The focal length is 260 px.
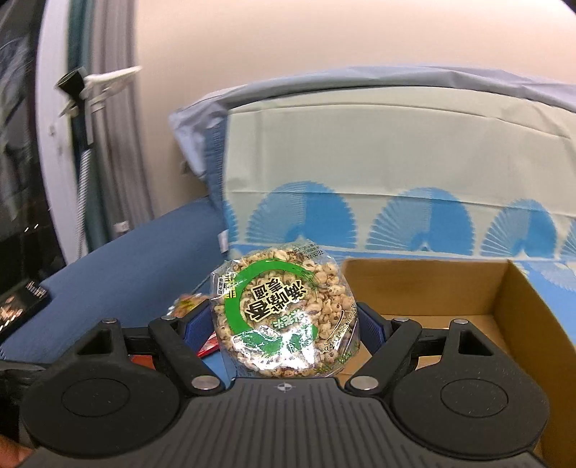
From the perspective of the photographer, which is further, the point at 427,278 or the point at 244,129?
the point at 244,129

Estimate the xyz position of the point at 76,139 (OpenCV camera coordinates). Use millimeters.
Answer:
(-725, -353, 684)

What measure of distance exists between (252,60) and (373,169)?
54.0 centimetres

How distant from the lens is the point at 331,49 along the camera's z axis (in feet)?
2.14

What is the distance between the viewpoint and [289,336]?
0.11m

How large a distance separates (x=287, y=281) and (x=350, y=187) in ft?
1.73

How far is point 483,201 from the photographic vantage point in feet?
1.70

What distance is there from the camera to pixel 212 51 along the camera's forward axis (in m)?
0.75

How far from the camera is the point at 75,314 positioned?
28.0cm

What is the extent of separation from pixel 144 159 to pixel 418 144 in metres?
0.99

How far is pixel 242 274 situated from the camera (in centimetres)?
12.9

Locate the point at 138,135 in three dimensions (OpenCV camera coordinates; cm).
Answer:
(-58.9, -42.6, 91.6)

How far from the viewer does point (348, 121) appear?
584 mm

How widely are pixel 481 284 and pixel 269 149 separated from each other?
551 millimetres

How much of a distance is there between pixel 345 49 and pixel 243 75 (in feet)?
1.10

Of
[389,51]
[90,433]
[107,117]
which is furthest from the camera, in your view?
[107,117]

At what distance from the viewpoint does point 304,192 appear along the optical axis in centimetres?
64.1

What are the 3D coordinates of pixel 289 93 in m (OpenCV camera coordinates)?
(0.012, -0.384, 0.630)

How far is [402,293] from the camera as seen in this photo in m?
0.39

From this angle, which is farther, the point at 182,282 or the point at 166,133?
the point at 166,133

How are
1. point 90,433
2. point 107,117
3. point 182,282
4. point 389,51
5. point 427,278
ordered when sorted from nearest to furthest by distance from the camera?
1. point 90,433
2. point 427,278
3. point 182,282
4. point 389,51
5. point 107,117

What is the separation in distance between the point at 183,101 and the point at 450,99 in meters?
0.87
